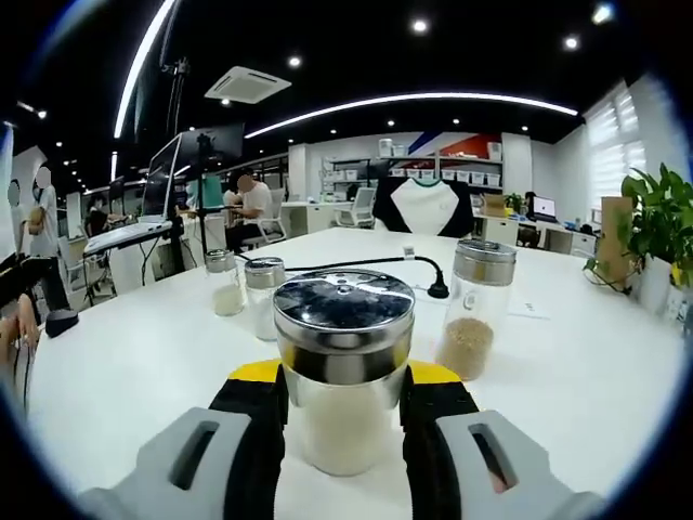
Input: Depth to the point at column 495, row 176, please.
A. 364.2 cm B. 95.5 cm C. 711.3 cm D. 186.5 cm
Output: A
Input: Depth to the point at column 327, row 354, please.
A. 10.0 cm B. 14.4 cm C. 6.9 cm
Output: C
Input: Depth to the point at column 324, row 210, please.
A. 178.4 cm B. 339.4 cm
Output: B
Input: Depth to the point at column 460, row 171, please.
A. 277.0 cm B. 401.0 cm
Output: B
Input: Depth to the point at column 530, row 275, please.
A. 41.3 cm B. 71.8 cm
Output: A
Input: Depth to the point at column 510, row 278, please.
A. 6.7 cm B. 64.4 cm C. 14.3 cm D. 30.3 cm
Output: C
